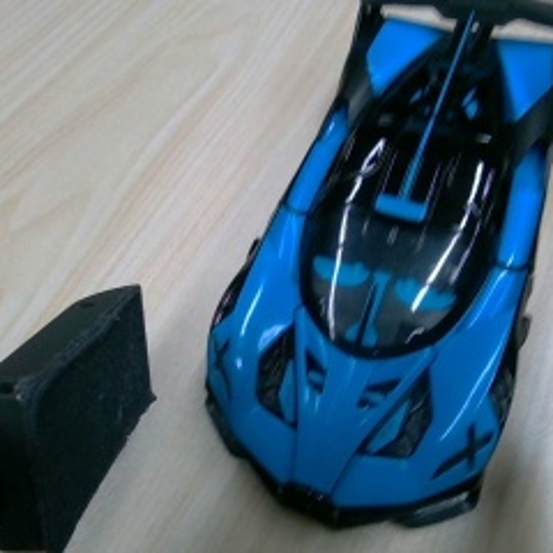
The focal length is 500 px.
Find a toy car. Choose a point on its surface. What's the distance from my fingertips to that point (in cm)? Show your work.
Where the fingertips would meet: pixel (356, 309), depth ≈ 11.4 cm
Toy car: pixel (365, 339), depth ≈ 11.0 cm
Ahead = object depth − fingertip depth = 11.0 − 11.4 = -0.4 cm
Right of the fingertips ≈ 0.2 cm
Down from the fingertips ≈ 0.6 cm
Distance = √(ahead² + right² + down²) = √((-0.4)² + 0.2² + 0.6²) = 0.7 cm
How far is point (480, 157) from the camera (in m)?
0.13
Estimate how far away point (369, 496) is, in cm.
10.3
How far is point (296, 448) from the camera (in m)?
0.11
